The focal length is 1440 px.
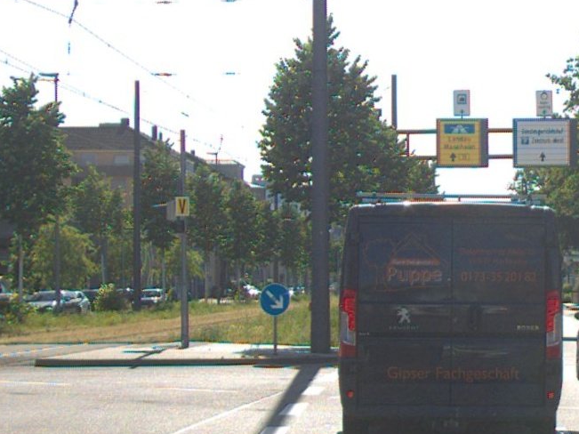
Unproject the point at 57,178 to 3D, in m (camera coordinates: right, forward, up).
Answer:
(-7.48, 48.68, 1.18)

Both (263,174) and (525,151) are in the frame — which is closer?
(263,174)

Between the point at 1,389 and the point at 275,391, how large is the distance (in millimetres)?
3798

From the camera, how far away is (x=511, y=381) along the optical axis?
12290 mm

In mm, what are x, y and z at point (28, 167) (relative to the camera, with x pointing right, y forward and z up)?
(-8282, 48026, 1487)

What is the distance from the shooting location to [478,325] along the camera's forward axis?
12.3 meters

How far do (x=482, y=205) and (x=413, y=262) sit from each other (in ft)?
2.49

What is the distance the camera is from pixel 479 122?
170 feet

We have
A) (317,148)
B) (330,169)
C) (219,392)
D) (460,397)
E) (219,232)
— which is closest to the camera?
(460,397)

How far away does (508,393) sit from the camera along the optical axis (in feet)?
40.4

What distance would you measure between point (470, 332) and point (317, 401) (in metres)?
6.01

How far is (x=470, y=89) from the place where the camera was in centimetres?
5232

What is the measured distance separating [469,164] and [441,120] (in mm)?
1800

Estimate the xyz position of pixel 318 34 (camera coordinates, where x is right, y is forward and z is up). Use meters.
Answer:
(0.65, 31.80, 3.82)

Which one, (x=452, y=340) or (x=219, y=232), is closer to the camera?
(x=452, y=340)

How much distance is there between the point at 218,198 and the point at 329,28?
41.1m

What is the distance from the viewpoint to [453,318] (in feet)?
40.5

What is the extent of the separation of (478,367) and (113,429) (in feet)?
13.8

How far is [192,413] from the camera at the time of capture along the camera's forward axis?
16.4 meters

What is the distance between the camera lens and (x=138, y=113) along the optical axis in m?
64.4

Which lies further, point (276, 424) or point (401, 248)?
point (276, 424)

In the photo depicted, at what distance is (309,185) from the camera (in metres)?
36.9

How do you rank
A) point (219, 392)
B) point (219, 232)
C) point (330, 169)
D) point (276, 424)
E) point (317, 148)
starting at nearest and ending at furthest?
point (276, 424)
point (219, 392)
point (317, 148)
point (330, 169)
point (219, 232)
